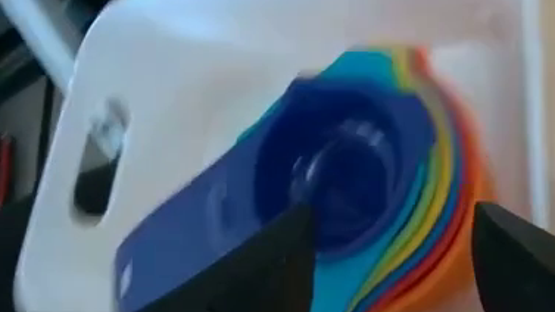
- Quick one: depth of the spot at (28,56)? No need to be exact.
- ~42 centimetres
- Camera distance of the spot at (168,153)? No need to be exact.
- ~29 centimetres
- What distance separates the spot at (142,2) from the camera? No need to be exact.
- ~28 centimetres
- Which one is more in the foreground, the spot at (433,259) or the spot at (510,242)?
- the spot at (510,242)
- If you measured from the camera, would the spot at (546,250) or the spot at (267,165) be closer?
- the spot at (546,250)
